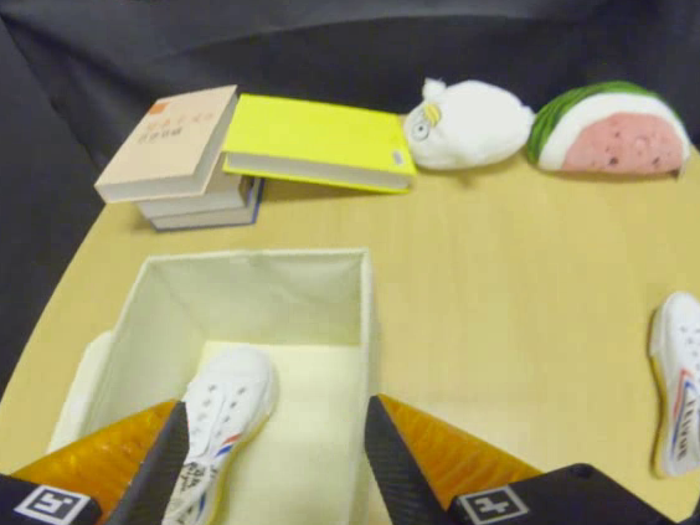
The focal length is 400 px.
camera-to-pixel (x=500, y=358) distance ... 0.38 metres
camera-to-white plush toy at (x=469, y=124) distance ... 0.50 metres
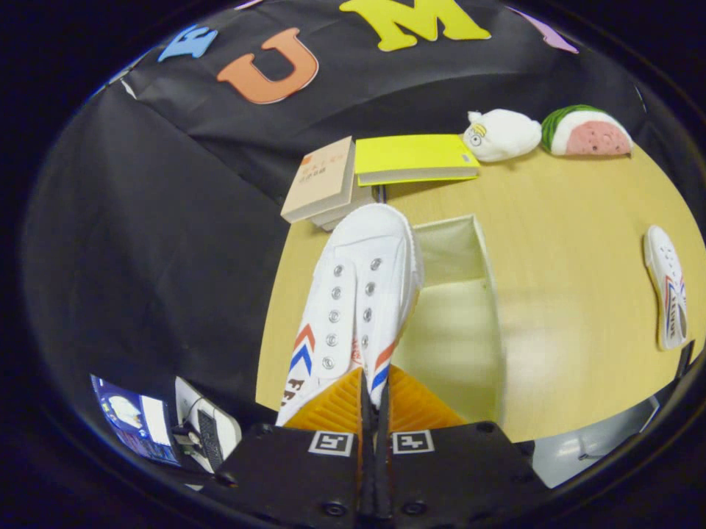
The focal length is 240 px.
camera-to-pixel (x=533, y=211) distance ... 0.34 metres
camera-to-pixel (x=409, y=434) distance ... 0.06 metres
